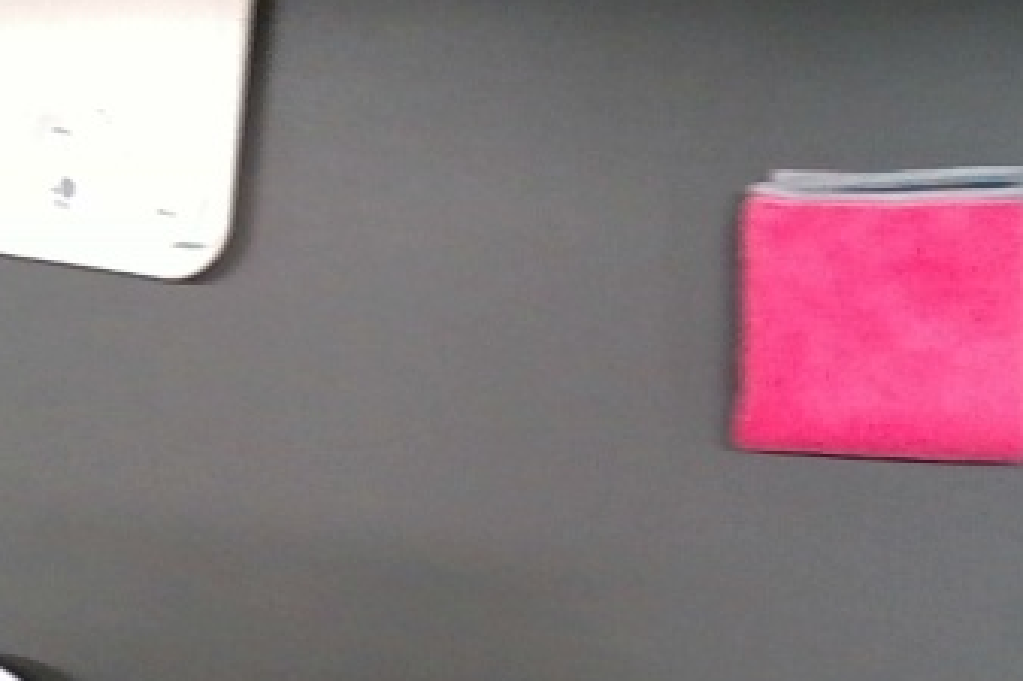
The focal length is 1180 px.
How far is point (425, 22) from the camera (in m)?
0.565
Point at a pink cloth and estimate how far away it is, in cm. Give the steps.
Location: (897, 295)
Opposite edges: (893, 459), (903, 174)
Size in the image = √((903 - 893)² + (459 - 174)²) = 285 px
Actual size ≈ 12.0 cm
Distance from the camera = focal length × actual size / size in the image = 1180 × 12.0 / 285 = 49.7 cm
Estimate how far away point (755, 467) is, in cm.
53.1
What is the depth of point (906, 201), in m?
0.486
